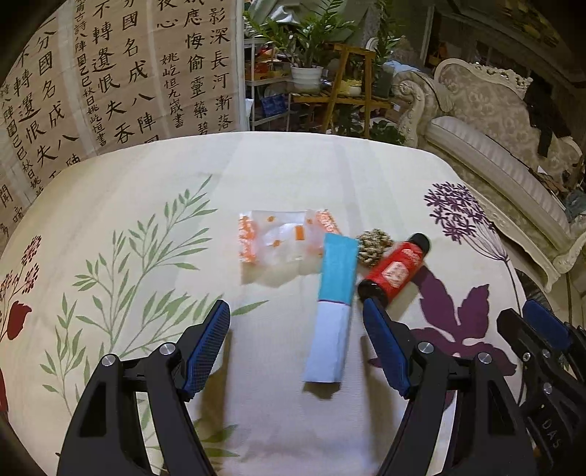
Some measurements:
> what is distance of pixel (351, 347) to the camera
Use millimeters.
Roughly 118 mm from the viewpoint.
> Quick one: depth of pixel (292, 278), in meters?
Estimated at 0.146 m.
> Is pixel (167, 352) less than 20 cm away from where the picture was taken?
yes
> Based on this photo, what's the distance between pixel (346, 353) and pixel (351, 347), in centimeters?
The distance is about 0.5 cm.
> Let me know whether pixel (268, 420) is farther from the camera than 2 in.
yes
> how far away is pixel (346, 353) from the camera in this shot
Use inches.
I'd estimate 4.5 in.
